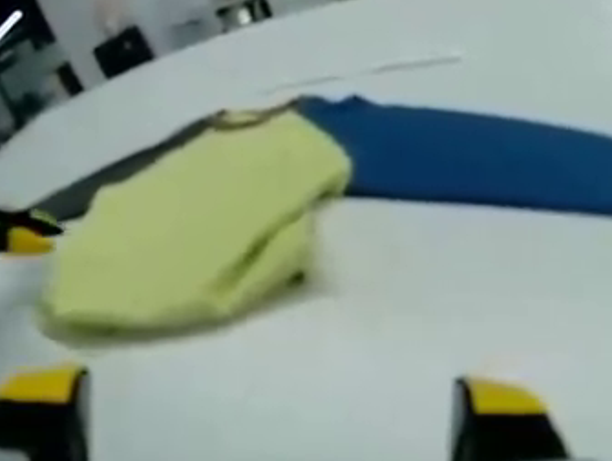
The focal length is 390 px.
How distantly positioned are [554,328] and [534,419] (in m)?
0.124

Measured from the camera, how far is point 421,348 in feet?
0.641

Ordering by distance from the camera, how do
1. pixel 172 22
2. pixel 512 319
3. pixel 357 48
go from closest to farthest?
pixel 512 319, pixel 357 48, pixel 172 22

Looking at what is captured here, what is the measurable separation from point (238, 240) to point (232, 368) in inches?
4.15

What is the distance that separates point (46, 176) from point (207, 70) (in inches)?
16.22

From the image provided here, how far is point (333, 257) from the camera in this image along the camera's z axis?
0.868 feet

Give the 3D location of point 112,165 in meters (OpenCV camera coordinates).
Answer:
(-0.298, -0.097, 0.532)

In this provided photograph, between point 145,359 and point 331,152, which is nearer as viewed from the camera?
point 145,359

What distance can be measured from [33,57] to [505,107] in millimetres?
5237

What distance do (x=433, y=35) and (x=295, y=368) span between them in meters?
0.509

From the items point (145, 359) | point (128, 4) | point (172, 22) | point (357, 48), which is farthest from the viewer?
point (172, 22)

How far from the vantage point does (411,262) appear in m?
0.239

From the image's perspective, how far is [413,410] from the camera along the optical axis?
6.77 inches

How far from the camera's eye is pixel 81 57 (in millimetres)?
2511

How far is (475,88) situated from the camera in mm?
361

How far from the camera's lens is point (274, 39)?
0.770m

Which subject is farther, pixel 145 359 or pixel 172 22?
pixel 172 22

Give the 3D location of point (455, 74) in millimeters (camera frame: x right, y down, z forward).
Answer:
(179, -176, 396)

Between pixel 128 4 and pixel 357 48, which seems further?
pixel 128 4

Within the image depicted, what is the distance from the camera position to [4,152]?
1153 millimetres

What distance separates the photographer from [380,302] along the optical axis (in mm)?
225

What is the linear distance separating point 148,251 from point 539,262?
0.999ft

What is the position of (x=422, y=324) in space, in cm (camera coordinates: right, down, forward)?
(6.6, 5.4, 20.5)
